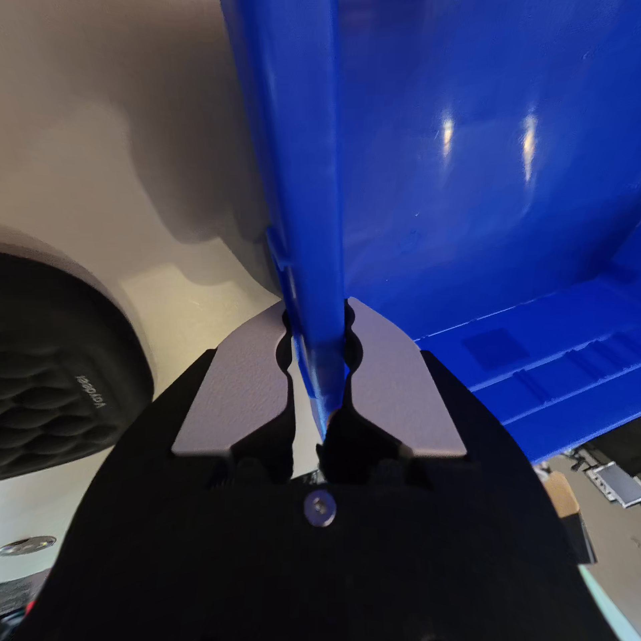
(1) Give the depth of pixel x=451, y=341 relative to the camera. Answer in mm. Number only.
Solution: 209
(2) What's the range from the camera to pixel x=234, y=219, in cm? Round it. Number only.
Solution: 11
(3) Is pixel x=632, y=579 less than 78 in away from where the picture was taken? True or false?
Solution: false
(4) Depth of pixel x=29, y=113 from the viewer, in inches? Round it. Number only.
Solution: 3
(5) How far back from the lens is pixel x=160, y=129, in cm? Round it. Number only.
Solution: 8
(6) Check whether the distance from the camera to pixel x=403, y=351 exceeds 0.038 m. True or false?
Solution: true
